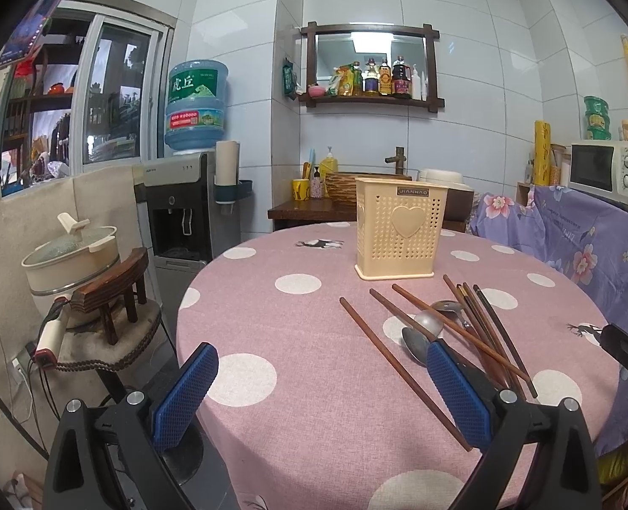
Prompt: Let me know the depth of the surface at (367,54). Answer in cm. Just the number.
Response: 110.8

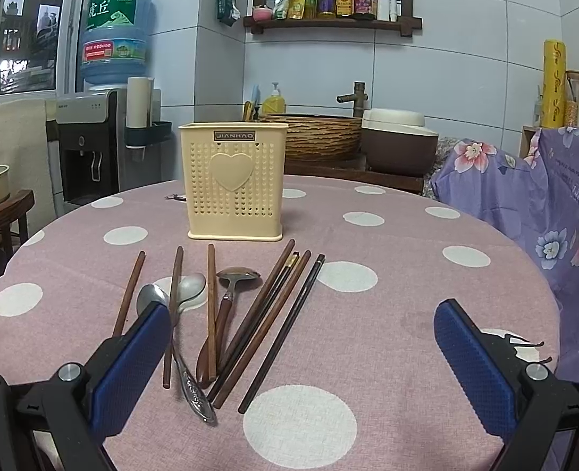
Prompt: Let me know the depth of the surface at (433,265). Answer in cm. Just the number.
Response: 38.4

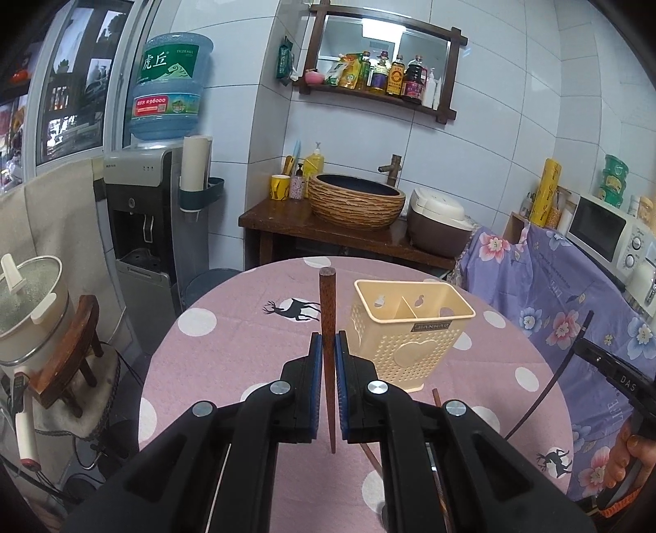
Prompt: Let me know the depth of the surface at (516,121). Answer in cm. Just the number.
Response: 84.6

